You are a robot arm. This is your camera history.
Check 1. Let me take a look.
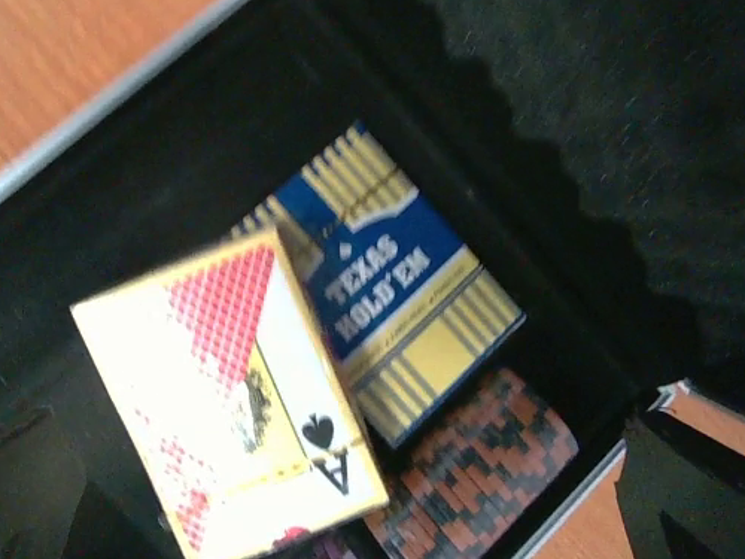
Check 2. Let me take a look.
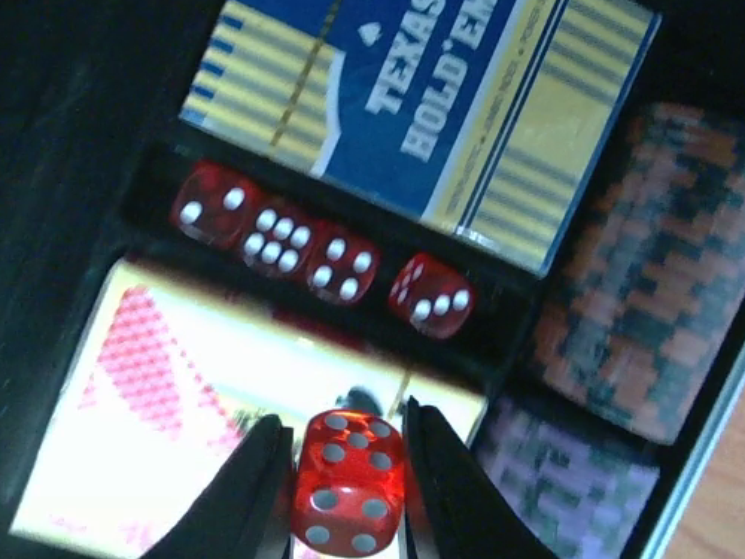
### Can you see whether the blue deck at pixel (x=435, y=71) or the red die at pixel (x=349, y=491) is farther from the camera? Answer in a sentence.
The blue deck lies farther out.

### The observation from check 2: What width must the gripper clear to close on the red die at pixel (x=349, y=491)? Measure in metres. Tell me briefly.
roughly 0.015m

